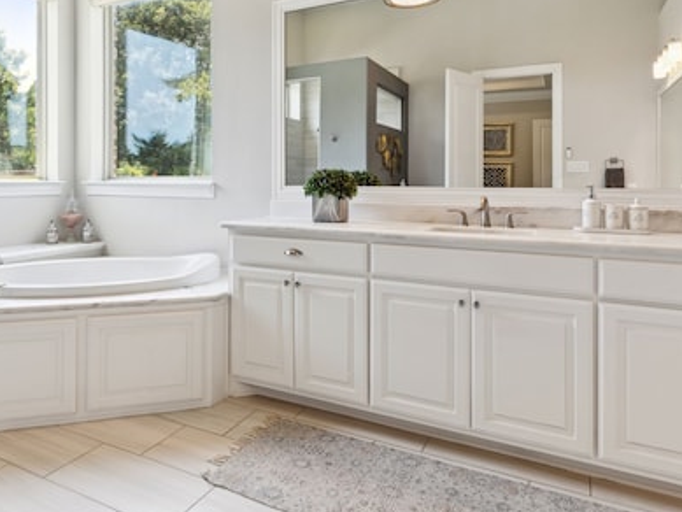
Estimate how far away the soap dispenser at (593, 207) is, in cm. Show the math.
Edge pixels: (592, 185), (591, 230)
Physical size ≈ 18.2 cm
Size in the image = √((592 - 591)² + (230 - 185)²) = 45 px
Focal length ≈ 530 px
Depth = focal length × physical size / size in the image = 530 × 18.2 / 45 = 214.4 cm
